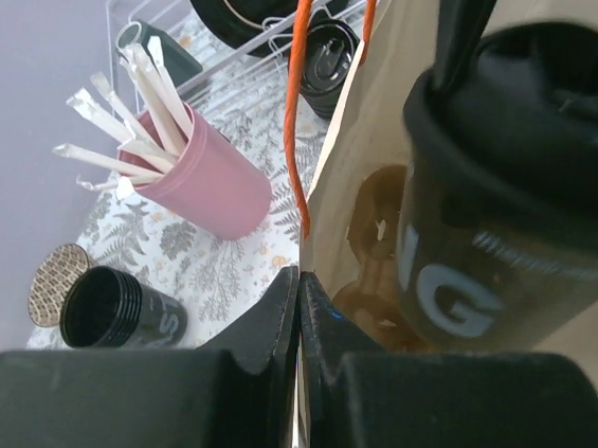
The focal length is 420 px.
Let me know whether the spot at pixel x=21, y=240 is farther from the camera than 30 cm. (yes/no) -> yes
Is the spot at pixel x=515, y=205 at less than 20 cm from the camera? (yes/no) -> yes
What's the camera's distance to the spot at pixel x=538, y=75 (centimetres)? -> 11.9 cm
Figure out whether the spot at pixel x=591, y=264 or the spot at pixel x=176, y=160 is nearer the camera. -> the spot at pixel x=591, y=264
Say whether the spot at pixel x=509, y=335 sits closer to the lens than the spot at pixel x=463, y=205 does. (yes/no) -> no
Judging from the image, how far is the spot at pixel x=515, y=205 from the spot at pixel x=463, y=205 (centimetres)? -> 1.4 cm
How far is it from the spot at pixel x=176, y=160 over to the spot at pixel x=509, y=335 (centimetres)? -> 39.8 cm
